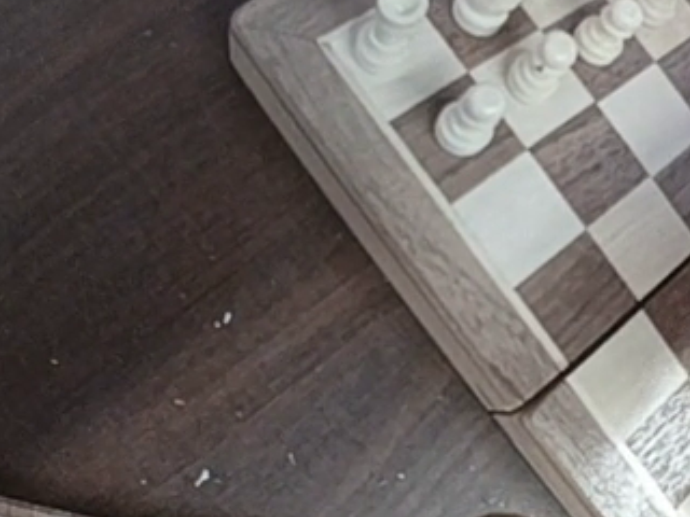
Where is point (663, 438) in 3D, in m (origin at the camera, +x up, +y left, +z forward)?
(-0.056, -0.095, 0.201)

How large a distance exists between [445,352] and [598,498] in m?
0.065

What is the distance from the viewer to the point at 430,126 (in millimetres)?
208

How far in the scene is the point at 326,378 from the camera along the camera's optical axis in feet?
0.715

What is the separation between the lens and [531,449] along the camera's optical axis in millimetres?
204

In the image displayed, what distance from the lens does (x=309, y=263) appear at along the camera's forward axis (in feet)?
0.732

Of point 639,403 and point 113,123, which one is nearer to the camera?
point 639,403

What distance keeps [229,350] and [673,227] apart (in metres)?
0.143

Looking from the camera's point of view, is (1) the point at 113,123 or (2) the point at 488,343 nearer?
(2) the point at 488,343

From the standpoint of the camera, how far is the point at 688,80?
22.4 centimetres

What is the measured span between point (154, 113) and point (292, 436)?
108mm

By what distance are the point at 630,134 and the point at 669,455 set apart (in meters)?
0.103

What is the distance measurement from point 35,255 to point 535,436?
15.9 centimetres

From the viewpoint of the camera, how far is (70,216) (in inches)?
8.51

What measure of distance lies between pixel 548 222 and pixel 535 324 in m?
0.031

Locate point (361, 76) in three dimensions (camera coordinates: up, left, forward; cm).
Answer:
(5.3, -0.4, 20.8)

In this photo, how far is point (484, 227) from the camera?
0.672 ft

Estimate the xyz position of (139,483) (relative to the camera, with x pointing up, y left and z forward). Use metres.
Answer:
(-0.066, 0.063, 0.206)

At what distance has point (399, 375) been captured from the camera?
0.724 ft

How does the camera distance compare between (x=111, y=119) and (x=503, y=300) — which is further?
(x=111, y=119)

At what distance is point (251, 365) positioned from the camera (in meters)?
0.216
